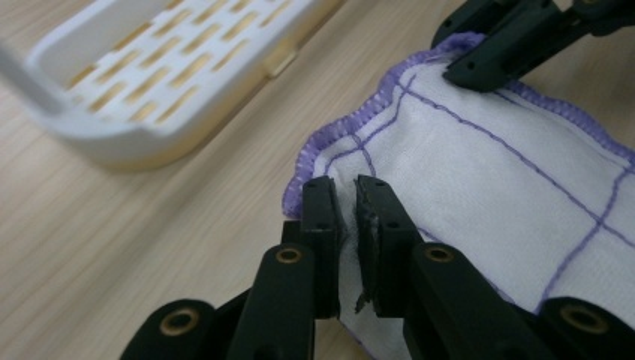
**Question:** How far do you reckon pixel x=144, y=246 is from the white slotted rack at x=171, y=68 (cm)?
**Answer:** about 7.3 centimetres

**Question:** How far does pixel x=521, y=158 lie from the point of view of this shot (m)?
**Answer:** about 0.102 metres

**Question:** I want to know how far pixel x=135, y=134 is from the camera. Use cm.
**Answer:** about 11.0 centimetres

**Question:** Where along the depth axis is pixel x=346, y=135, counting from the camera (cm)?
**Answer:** about 11.3 centimetres

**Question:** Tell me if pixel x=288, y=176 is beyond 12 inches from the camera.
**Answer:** no

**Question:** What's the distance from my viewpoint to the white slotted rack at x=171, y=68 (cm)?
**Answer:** about 13.5 centimetres

